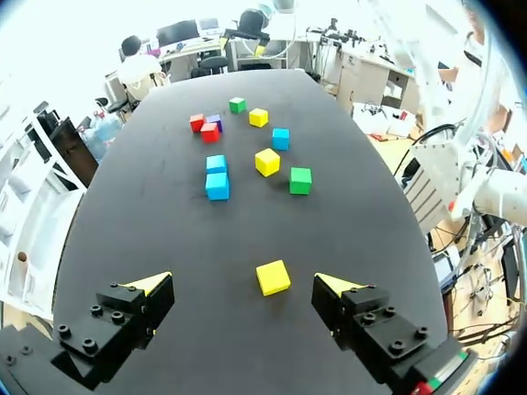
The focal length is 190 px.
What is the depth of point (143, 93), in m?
1.62
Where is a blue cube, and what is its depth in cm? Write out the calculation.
Pixel: (218, 182)
Endpoints: (217, 174), (217, 199)
Apparent size = 199 − 174 = 25 px
Physical size ≈ 3.9 cm
Depth = focal length × physical size / apparent size = 190 × 3.9 / 25 = 29.6 cm
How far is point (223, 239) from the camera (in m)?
0.26
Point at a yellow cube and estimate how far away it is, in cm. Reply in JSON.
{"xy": [273, 276], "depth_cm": 19.8}
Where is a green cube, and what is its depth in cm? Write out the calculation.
Pixel: (301, 180)
Endpoints: (300, 168), (300, 194)
Apparent size = 194 − 168 = 26 px
Physical size ≈ 3.9 cm
Depth = focal length × physical size / apparent size = 190 × 3.9 / 26 = 28.5 cm
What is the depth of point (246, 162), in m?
0.35
